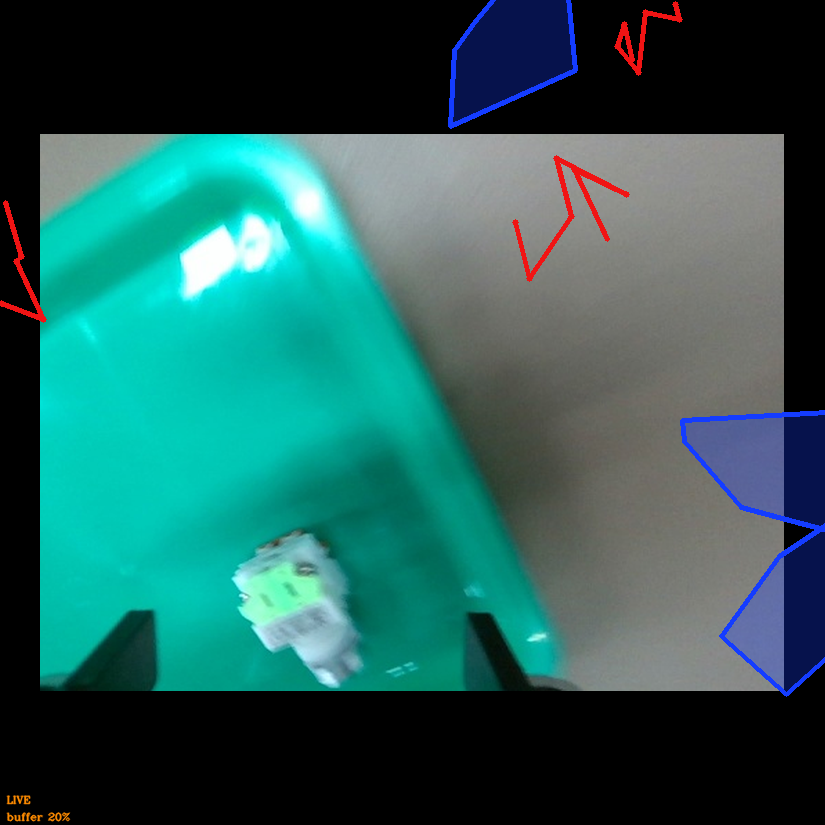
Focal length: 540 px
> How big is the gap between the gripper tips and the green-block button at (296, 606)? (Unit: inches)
2.1
